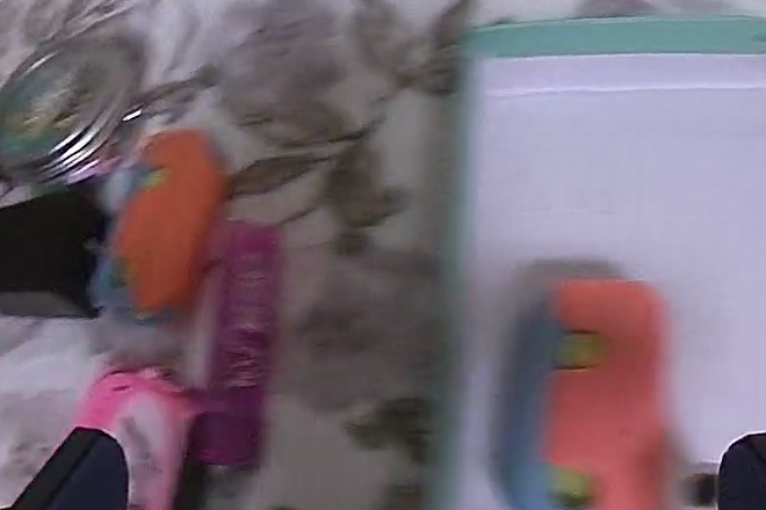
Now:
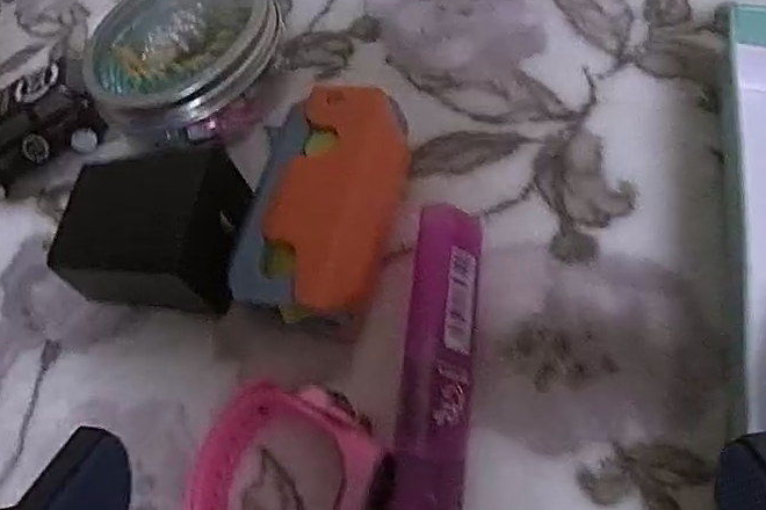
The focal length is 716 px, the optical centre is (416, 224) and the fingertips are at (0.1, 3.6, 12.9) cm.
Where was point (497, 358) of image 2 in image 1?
[290, 337]
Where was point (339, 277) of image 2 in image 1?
[162, 285]
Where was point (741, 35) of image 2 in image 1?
[490, 52]
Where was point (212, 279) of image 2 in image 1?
[80, 293]
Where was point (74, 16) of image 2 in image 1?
out of view
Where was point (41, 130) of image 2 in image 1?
out of view
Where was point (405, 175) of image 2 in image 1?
[221, 198]
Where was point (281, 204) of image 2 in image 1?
[126, 231]
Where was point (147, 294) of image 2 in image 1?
[43, 308]
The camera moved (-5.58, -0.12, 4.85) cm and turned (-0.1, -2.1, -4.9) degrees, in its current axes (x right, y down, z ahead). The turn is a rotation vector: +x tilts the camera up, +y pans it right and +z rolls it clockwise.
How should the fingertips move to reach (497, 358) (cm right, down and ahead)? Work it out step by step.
In image 1: (290, 337)
Lens distortion: small
Without the rotation = (290, 337) rotated by (0.1, 2.1, 4.9) degrees = (308, 325)
Parallax in x = 308 - 497 = -189 px
Pixels from centre = 308 - 416 = -108 px
Depth = (focal length * move right - pixels from centre * move ahead) / parallax = (716 * (-5.58) - (-108) * 4.85) / (-189) = (-3995.28 - (-523.8)) / (-189) = -3471.48 / (-189) = 18.4 cm
Right of the camera = (x - centre x) * depth / focal length = (497 - 416) * 18.4 / 716 = 2.1 cm
Down from the camera = (y - centre y) * depth / focal length = (358 - 224) * 18.4 / 716 = 3.4 cm
Offset = (right, down, depth) - fingertips = (2.1, 3.4, 18.4) - (0.1, 3.6, 12.9) = (2.0, -0.2, 5.5) cm
Between the fingers? no
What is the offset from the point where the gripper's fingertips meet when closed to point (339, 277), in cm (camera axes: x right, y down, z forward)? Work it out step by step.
In image 1: (162, 285)
Lens distortion: too large to triangulate
Depth by eye ~ 17.7 cm
Right of the camera = (x - centre x) * depth / focal length = (339 - 416) * 17.7 / 716 = -1.9 cm
Down from the camera = (y - centre y) * depth / focal length = (277 - 224) * 17.7 / 716 = 1.3 cm
Offset = (right, down, depth) - fingertips = (-1.9, 1.3, 17.7) - (0.1, 3.6, 12.9) = (-2.0, -2.3, 4.8) cm
Between the fingers? no
